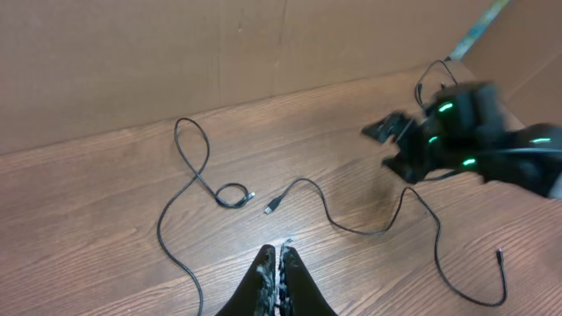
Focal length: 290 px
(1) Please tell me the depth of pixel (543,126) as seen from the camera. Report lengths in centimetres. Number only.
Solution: 35.2
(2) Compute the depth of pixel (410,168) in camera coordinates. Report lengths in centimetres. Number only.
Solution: 48.2
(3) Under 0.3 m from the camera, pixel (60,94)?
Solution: no
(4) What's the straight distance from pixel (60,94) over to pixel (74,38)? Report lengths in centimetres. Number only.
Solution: 13.4
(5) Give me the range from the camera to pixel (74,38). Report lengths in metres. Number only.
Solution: 0.481
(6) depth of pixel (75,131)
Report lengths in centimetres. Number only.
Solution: 63.9
